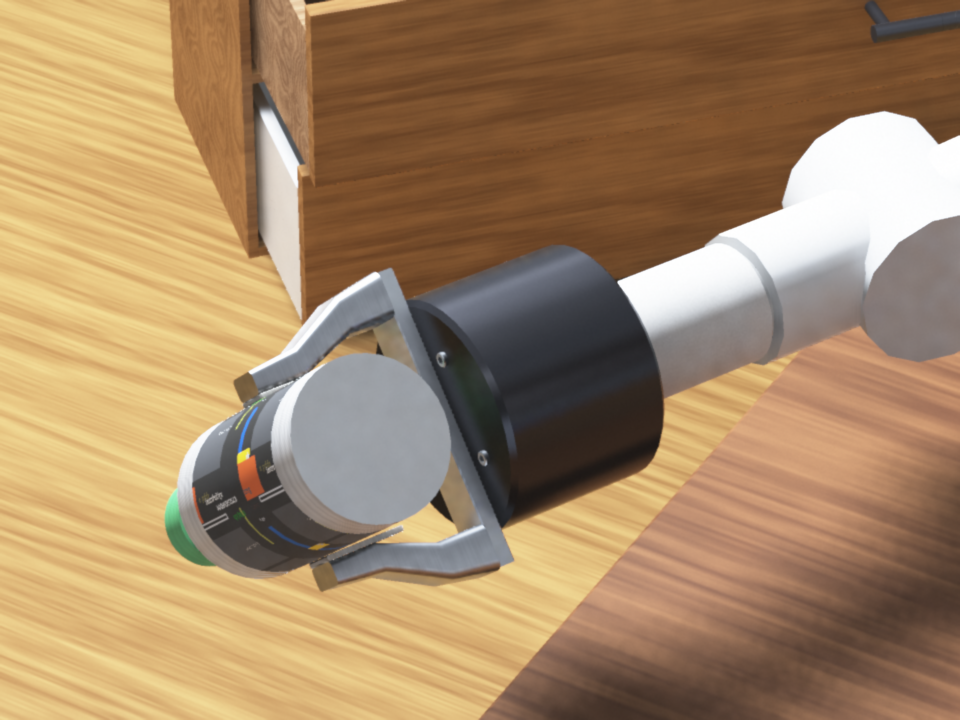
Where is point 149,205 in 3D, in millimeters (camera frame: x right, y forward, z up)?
(-217, 2672, 101)

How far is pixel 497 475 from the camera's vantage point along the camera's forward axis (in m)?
1.293

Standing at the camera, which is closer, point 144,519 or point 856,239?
point 856,239

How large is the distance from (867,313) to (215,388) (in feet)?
3.871

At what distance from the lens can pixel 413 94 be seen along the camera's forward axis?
2.422 metres

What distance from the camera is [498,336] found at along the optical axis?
1285 millimetres

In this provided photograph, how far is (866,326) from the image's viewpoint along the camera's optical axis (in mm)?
1375

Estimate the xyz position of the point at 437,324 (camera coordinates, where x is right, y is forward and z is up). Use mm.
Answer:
(-13, 1293, 11)

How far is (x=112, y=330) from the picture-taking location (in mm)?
2562

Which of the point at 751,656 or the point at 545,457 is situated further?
the point at 751,656

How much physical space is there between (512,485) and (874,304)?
6.27 inches

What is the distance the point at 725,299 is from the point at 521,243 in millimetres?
1212

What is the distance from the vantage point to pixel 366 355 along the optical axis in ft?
4.032

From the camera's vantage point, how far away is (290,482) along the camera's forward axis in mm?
1219

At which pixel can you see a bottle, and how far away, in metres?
(311, 469), 1.213 metres

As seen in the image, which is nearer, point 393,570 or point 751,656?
point 393,570

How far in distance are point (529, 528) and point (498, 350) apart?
3.704ft

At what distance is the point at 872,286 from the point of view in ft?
4.481
